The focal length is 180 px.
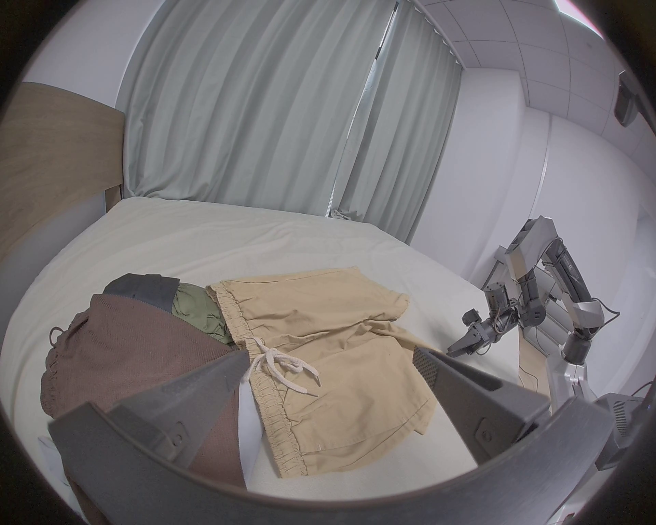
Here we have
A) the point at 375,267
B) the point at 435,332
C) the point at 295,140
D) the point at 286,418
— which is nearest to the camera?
the point at 286,418

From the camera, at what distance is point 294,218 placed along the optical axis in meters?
1.09

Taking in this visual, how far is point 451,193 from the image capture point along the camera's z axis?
1.76 meters

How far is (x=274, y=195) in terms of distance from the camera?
3.807 feet

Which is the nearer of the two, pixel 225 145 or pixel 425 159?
pixel 225 145

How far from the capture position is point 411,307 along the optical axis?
0.51 meters

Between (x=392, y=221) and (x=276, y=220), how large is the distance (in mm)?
1407

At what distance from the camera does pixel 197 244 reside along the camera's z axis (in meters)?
0.46

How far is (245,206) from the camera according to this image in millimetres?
1046

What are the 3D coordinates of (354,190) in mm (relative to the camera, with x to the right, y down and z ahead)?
(231, -614, 1444)

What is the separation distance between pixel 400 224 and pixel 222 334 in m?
2.10

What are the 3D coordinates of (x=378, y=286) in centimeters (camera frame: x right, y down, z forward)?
(16.1, 7.6, 54.9)

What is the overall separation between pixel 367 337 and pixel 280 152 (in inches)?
45.53

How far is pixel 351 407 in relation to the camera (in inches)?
7.98

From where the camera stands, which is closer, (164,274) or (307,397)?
(307,397)

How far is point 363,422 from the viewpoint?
0.601 ft

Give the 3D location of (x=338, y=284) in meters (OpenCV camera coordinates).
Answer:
(0.029, 0.061, 0.488)

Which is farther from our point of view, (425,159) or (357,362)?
(425,159)

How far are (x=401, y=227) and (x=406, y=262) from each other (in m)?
1.26

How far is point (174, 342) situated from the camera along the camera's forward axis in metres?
0.17

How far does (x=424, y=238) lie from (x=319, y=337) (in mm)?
2194

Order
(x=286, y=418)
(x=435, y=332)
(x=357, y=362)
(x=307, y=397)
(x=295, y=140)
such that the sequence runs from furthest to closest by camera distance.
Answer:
(x=295, y=140) > (x=435, y=332) > (x=357, y=362) > (x=307, y=397) > (x=286, y=418)

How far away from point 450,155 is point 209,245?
252.3 cm
